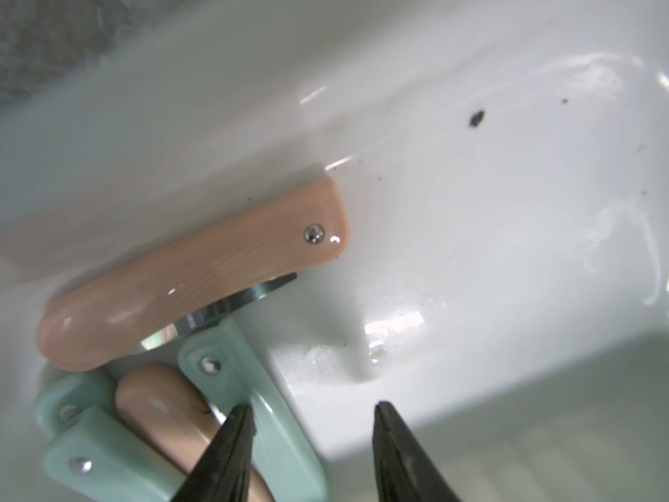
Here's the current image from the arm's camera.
(1) Depth to the spot at (325, 286), please.
[A] 0.093 m
[B] 0.022 m
[C] 0.045 m
[D] 0.192 m
Solution: A
(2) Relative to the spot at (336, 232), how far back does the mint fruit knife near (284, 444) sit?
[A] 0.065 m
[B] 0.038 m
[C] 0.022 m
[D] 0.113 m
Solution: C
(3) For the spot at (48, 79) and the spot at (434, 319), whose distance to the camera is larger?
[A] the spot at (434, 319)
[B] the spot at (48, 79)
Solution: A
(4) Range to the storage box near (479, 196)?
[A] 0.042 m
[B] 0.019 m
[C] 0.091 m
[D] 0.199 m
Solution: C
(5) What distance separates the storage box near (479, 196) from the mint fruit knife near (284, 444)?
[A] 0.057 m
[B] 0.031 m
[C] 0.189 m
[D] 0.104 m
Solution: D
(6) what depth is the spot at (218, 155) at
[A] 0.038 m
[B] 0.078 m
Solution: B
(7) What distance is the spot at (190, 149) from the camera at?
[A] 0.014 m
[B] 0.043 m
[C] 0.076 m
[D] 0.025 m
Solution: C
